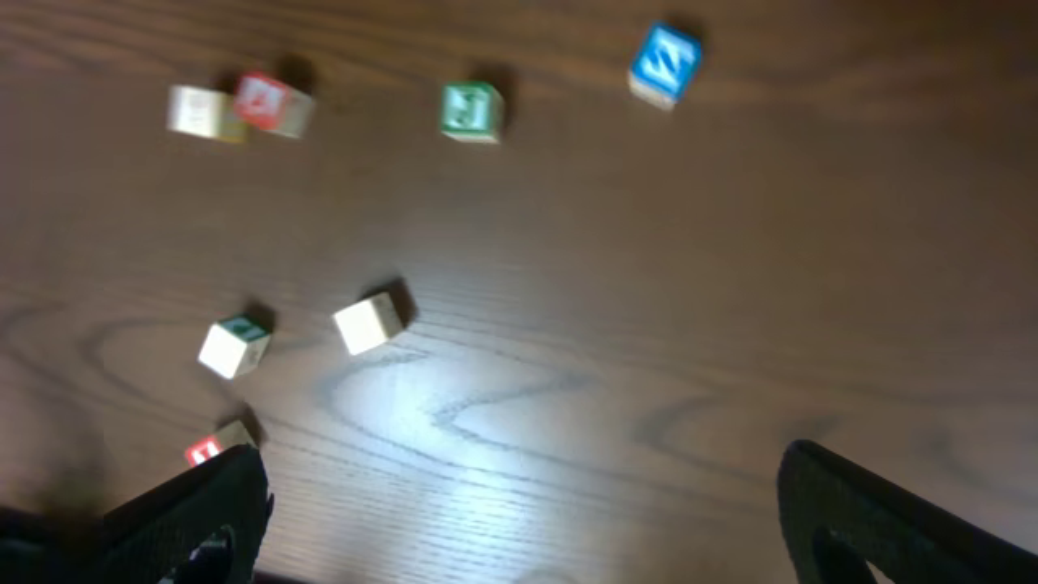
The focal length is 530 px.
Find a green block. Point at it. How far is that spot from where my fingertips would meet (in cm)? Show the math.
Where the fingertips would meet: pixel (513, 483), depth ~ 9.5 cm
Green block: pixel (474, 104), depth ~ 31.2 cm
Forward = object depth - fingertip depth = 31.2 - 9.5 = 21.7 cm
Right of the fingertips ~ -2.3 cm
Down from the fingertips ~ -14.5 cm
Straight-line distance = sqrt(forward**2 + right**2 + down**2) = sqrt(21.7**2 + (-2.3)**2 + (-14.5)**2) = 26.2 cm
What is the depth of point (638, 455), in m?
0.35
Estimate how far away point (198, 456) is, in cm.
37.9
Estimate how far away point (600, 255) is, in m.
0.34
